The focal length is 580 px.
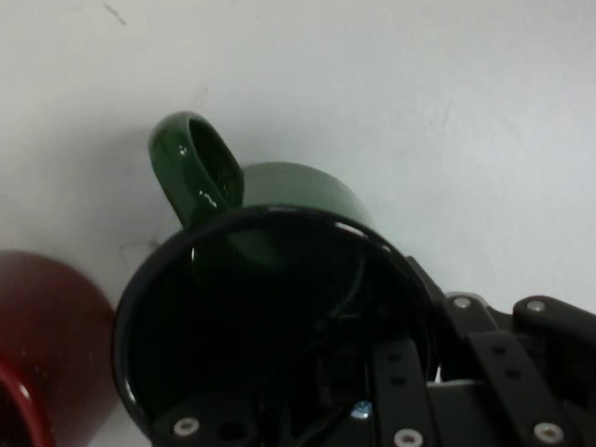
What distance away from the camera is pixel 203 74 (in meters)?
0.224

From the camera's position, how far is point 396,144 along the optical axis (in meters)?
0.228

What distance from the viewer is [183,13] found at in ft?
0.725

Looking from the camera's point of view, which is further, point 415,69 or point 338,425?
point 415,69

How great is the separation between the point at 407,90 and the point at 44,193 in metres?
0.146

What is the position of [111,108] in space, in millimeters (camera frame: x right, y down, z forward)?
(-71, -44, 225)

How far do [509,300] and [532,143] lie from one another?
63 millimetres

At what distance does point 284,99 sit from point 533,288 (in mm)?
124

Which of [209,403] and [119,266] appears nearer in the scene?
[209,403]

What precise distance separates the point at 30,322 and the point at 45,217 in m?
0.062

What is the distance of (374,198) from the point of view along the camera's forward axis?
0.230m

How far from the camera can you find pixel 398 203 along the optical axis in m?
0.231

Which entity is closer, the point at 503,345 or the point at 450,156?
the point at 503,345

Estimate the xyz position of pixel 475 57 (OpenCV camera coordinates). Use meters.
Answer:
(0.068, -0.063, 0.224)

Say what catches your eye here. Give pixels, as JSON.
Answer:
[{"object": "green mug", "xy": [300, 190]}]

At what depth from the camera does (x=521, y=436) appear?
0.090m

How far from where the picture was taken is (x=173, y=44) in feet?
0.729

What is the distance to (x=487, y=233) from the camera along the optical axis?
0.233m
